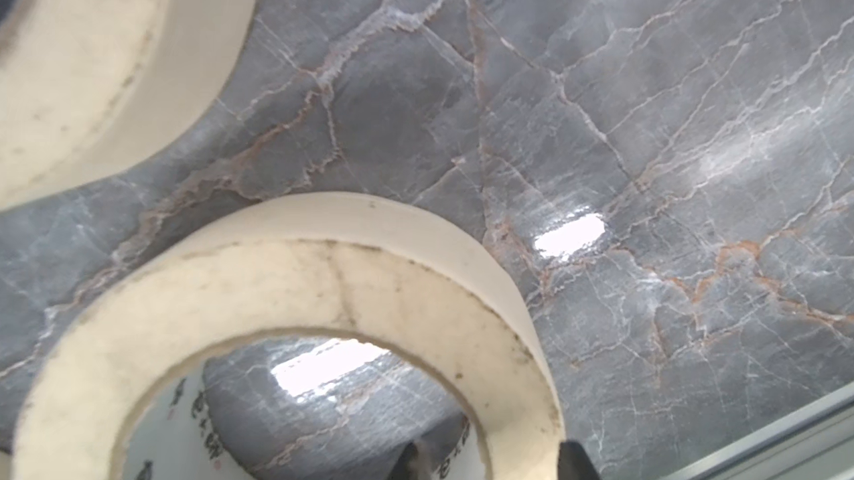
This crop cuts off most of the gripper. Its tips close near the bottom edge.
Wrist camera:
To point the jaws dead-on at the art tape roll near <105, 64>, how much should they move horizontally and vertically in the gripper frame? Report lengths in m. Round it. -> left by 0.06; up by 0.07
